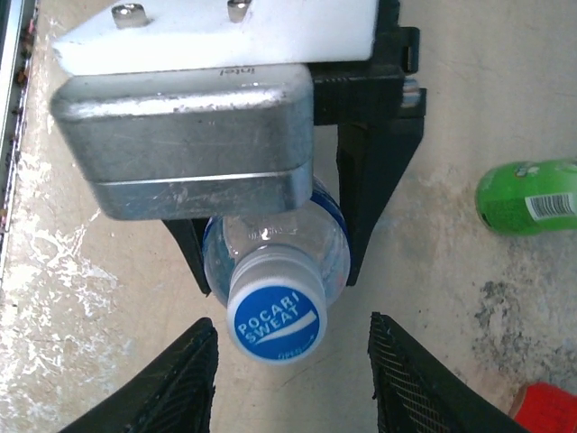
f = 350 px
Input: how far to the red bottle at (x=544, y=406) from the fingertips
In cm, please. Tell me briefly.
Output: Around 34.2 cm to the red bottle at (x=544, y=406).
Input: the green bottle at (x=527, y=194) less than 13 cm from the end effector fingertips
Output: nope
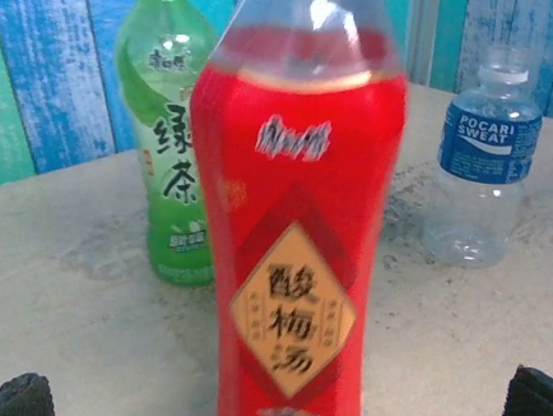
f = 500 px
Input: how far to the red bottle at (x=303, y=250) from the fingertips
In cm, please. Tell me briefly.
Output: Around 5.3 cm to the red bottle at (x=303, y=250).
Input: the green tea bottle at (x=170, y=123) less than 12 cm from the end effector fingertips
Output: nope
